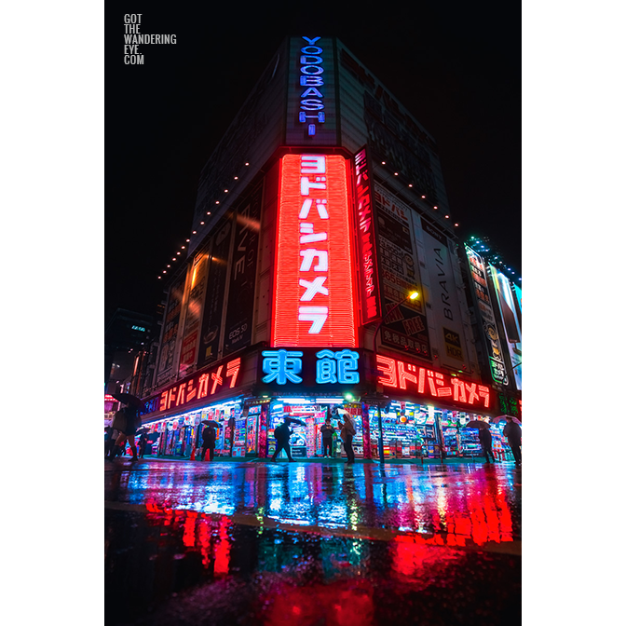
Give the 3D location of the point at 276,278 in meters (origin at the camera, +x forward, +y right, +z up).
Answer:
(15.80, -1.71, 1.62)

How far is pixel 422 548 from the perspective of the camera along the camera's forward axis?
1827mm

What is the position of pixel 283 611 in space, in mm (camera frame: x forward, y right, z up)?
(1210, -104, -1062)

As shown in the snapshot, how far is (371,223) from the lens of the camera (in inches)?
639

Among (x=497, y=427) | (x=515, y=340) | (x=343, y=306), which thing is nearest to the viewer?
(x=343, y=306)

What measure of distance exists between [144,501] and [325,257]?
13761 millimetres

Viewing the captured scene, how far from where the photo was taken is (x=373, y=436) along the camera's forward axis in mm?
15289

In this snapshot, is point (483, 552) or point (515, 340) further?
point (515, 340)

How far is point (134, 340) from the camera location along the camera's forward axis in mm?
63031

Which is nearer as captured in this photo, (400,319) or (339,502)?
(339,502)

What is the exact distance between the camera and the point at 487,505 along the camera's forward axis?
3141 mm

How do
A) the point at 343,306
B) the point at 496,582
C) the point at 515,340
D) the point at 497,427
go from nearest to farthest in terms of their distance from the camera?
1. the point at 496,582
2. the point at 343,306
3. the point at 497,427
4. the point at 515,340

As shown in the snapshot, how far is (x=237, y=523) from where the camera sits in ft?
7.73

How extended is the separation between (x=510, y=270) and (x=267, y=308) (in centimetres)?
2593

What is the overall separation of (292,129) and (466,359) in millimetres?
17731

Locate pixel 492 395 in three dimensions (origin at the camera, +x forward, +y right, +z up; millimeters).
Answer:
(20984, 11058, -5084)

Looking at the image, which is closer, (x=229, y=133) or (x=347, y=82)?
(x=347, y=82)

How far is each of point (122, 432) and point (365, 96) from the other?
84.3ft

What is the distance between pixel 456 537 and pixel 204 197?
33.4 meters

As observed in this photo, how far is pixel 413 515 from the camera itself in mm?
2625

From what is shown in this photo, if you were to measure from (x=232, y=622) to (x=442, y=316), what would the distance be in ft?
70.3

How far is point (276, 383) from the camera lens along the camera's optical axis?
44.8 feet

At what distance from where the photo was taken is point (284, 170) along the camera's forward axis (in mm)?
18641
